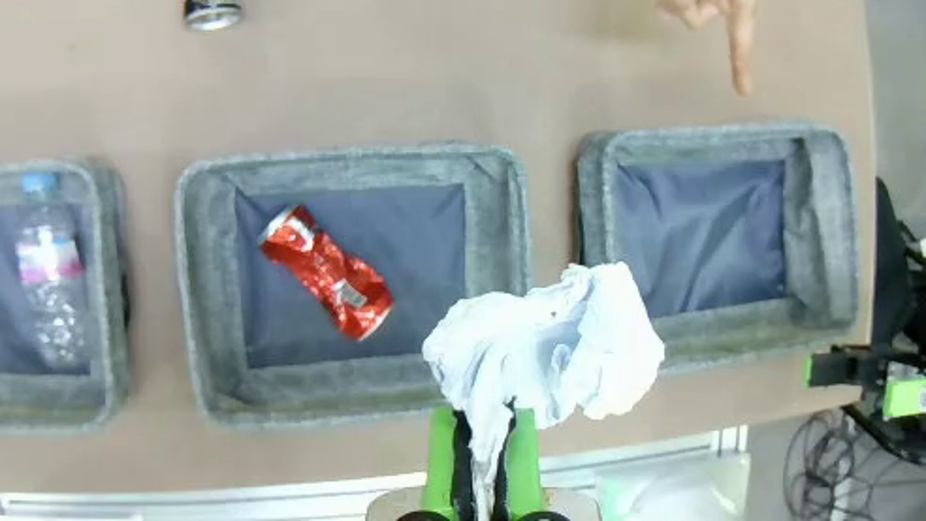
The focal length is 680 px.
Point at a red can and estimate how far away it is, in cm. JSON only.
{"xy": [354, 294], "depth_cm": 57.8}
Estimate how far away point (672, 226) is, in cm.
66.9
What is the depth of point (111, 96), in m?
0.555
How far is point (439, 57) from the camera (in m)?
0.609
